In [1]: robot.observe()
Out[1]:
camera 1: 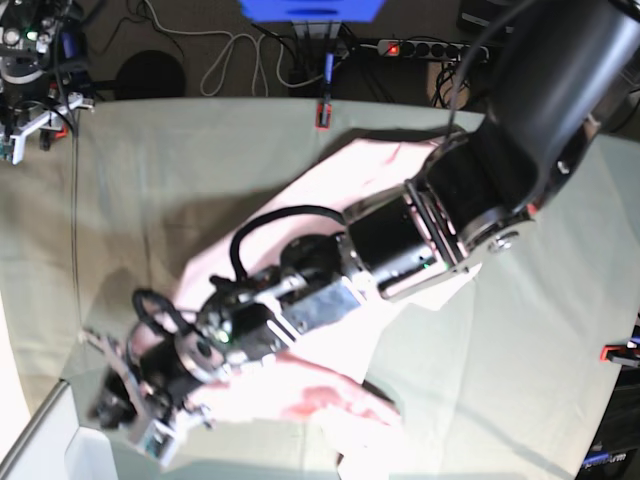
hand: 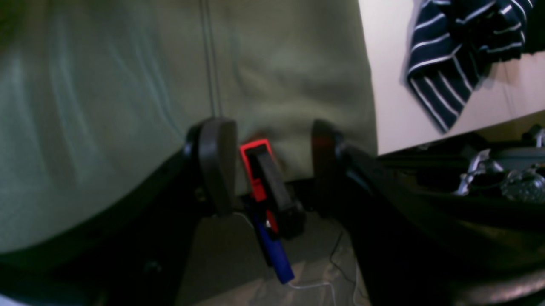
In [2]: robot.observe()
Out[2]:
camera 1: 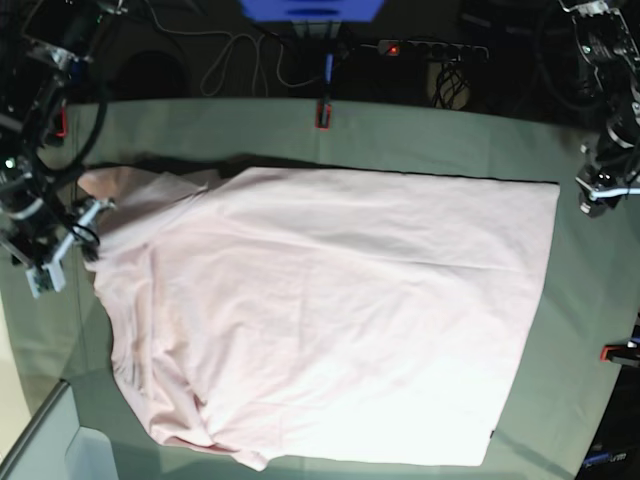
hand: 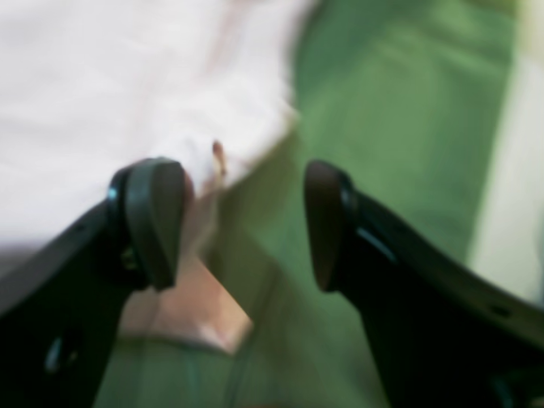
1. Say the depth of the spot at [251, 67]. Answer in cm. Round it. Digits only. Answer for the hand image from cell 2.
25
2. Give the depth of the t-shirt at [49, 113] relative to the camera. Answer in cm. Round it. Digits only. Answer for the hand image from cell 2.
20
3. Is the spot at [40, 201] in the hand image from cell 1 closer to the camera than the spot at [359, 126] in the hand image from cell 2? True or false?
True
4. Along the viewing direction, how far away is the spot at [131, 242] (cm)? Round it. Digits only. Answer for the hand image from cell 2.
8
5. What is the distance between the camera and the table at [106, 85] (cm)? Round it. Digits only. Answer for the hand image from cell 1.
19
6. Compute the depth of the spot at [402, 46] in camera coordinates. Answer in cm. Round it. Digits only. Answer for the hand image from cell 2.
30
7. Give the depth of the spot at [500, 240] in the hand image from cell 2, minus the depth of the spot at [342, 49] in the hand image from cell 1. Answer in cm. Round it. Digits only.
8
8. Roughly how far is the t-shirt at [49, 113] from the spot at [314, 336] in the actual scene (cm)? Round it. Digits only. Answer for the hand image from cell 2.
26
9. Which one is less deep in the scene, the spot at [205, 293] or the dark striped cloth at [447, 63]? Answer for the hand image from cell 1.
dark striped cloth at [447, 63]
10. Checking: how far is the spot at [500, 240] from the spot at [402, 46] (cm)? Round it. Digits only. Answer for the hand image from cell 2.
21
